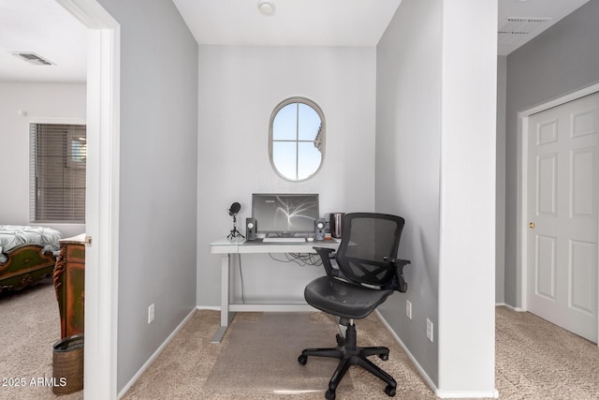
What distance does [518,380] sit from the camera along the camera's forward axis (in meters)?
1.76

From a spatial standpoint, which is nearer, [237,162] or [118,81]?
[118,81]

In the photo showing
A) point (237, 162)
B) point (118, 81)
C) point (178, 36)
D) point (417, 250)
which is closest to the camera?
point (118, 81)

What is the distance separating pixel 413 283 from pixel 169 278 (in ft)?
6.12

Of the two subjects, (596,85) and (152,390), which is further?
(596,85)

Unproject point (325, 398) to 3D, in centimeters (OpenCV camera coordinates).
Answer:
(15, 114, 161)

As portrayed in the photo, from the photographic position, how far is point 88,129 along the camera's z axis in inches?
59.7

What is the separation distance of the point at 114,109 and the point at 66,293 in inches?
47.4

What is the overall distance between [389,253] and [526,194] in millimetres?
1979

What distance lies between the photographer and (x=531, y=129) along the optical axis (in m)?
2.82

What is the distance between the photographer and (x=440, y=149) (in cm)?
166

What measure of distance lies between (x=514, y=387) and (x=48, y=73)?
5807mm

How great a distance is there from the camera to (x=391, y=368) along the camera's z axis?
1.89m

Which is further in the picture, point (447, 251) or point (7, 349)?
point (7, 349)

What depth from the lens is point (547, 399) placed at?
5.25 feet

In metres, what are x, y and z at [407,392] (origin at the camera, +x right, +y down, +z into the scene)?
(0.64, 1.14, 1.67)

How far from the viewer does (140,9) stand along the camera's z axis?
5.85ft

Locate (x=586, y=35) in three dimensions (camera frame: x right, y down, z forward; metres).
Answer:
(2.31, -1.32, 2.26)

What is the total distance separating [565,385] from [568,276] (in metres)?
1.11

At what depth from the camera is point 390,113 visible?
2.50 m

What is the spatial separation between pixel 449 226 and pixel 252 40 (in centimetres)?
251

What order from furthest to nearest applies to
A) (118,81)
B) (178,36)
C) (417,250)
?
1. (178,36)
2. (417,250)
3. (118,81)

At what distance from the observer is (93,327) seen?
4.93ft
